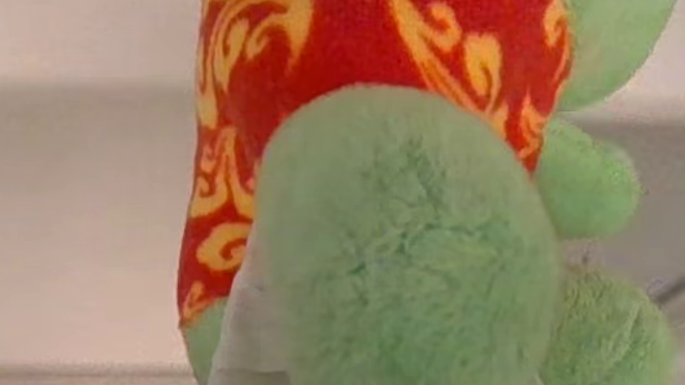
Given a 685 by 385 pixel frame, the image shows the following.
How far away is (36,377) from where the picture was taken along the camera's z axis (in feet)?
2.436

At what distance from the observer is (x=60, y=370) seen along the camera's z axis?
29.36 inches

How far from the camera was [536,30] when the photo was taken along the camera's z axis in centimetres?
12.0

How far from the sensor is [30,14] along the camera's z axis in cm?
36.5

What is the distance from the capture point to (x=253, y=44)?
0.115m
